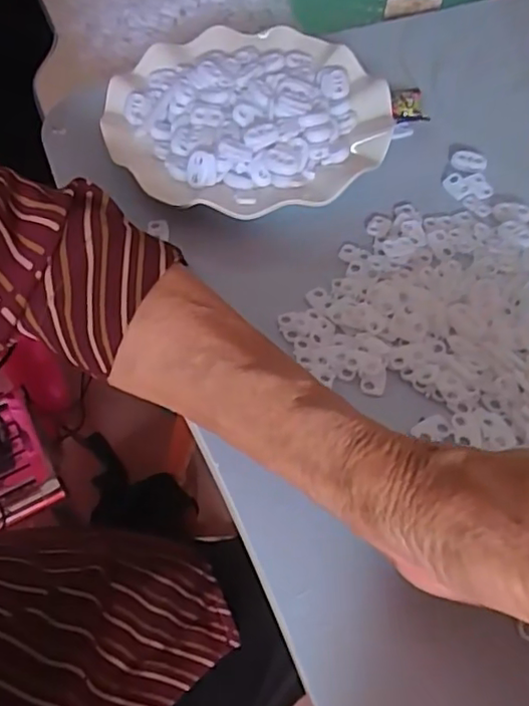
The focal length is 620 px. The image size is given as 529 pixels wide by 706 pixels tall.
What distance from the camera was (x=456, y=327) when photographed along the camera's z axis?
12.39 inches

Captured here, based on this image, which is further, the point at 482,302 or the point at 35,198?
the point at 482,302

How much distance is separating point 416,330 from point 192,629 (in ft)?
0.855

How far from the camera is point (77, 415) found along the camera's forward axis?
1.051 metres

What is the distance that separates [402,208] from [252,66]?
14.4cm

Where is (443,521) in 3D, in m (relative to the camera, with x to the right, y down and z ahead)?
(0.053, 0.050, 0.188)

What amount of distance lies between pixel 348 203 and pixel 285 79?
10.3 centimetres

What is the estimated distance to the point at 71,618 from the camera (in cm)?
38.3

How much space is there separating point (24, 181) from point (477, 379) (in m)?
0.233

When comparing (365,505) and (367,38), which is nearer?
(365,505)

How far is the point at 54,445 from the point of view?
3.589 feet

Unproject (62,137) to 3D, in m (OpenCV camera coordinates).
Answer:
(-0.138, -0.148, 0.416)

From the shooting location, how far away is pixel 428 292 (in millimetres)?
328

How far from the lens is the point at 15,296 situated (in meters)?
0.264

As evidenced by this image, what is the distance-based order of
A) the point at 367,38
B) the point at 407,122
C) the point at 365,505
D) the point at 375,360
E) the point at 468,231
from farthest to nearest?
the point at 367,38 > the point at 407,122 > the point at 468,231 > the point at 375,360 > the point at 365,505

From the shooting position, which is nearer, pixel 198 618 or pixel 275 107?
pixel 275 107

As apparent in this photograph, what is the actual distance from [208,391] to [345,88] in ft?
0.834

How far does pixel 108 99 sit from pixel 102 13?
0.326m

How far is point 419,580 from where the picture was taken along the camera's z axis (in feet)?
0.721

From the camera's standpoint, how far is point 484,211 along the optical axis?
369 millimetres

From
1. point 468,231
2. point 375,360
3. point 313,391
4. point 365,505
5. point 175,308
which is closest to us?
point 365,505

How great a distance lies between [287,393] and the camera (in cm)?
23.2

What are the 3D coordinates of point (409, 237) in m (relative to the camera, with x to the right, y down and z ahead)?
(0.082, -0.066, 0.350)
